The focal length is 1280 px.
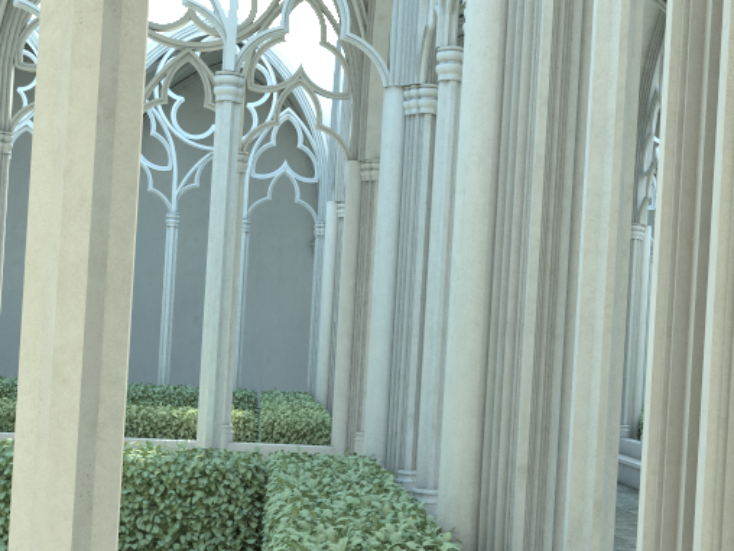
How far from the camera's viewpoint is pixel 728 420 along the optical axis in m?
2.66

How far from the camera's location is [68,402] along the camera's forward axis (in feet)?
8.23

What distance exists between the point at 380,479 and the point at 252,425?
22.7 feet

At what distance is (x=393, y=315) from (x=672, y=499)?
26.2 ft

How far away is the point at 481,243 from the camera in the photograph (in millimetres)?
6449

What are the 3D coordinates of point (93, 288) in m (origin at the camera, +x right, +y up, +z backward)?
(-0.52, -0.03, -2.54)

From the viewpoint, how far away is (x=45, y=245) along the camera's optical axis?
257 cm

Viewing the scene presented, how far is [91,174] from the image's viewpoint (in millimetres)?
2534

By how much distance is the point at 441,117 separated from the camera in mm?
9561

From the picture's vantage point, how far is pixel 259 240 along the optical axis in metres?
28.3

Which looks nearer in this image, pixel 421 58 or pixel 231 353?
pixel 421 58

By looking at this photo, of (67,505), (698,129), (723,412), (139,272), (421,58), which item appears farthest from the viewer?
(139,272)

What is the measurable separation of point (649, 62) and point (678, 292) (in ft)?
58.5

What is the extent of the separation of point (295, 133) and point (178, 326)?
192 inches

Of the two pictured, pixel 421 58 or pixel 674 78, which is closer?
pixel 674 78

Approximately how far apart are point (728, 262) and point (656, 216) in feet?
1.57

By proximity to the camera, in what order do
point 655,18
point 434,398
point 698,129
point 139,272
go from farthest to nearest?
point 139,272 → point 655,18 → point 434,398 → point 698,129

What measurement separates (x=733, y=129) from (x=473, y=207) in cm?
377

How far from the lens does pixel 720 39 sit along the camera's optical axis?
3.08 m

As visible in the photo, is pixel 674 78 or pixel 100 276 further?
pixel 674 78

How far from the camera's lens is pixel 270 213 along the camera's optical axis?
93.1 ft

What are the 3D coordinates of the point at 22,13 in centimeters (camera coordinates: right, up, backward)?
(-397, 302, -1560)

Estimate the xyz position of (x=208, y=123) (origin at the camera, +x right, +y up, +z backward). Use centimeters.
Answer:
(-337, 325, -2835)
